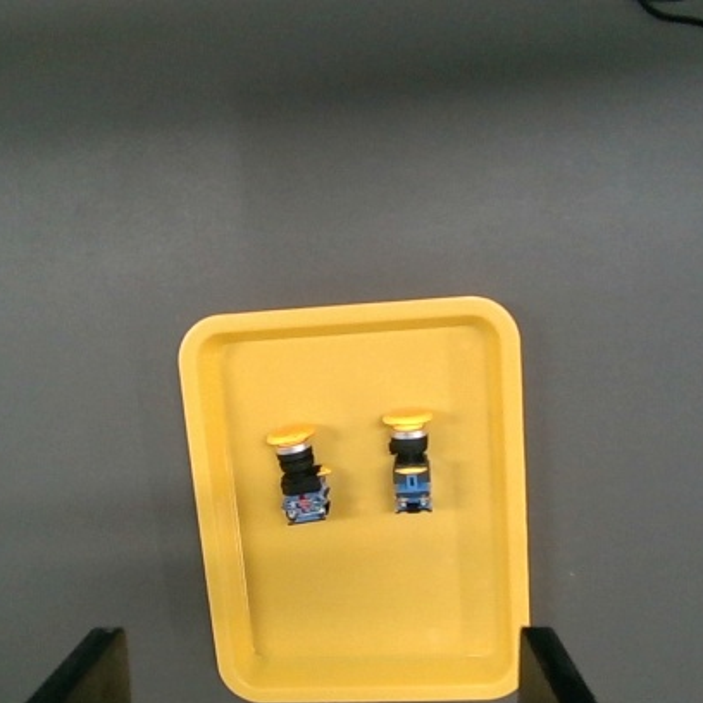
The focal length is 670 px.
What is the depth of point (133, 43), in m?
0.52
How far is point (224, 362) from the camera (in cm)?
55.2
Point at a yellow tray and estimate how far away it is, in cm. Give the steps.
Position in the image: (371, 603)
Opposite edges: (348, 305), (362, 699)
Size in pixels = √((362 - 348)² + (699 - 305)²) = 394 px
True size ≈ 33.1 cm
Depth = focal length × true size / size in pixels = 670 × 33.1 / 394 = 56.3 cm
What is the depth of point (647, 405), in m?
0.52
